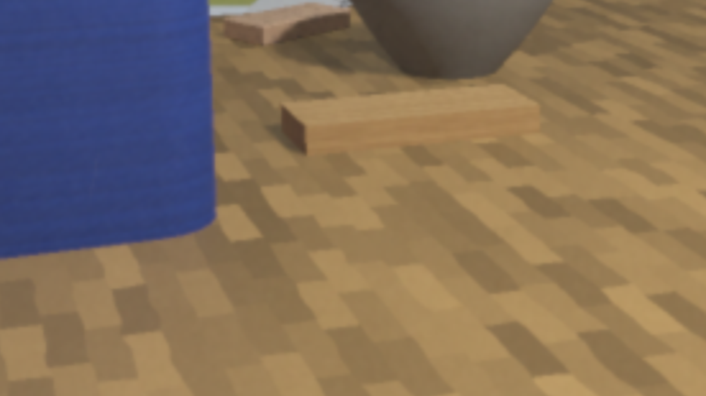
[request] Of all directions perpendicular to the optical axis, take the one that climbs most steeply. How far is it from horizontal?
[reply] 71°
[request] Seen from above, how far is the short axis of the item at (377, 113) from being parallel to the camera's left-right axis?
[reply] 72°
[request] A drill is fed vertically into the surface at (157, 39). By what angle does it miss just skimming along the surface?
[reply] 0°
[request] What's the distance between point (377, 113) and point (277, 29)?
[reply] 165 millimeters
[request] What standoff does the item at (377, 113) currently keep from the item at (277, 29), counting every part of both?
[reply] 136 millimeters
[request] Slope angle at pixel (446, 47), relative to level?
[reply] 54°
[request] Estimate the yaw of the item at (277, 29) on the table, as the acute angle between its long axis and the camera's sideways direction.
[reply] 46°
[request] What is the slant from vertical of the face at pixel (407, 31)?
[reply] 34°
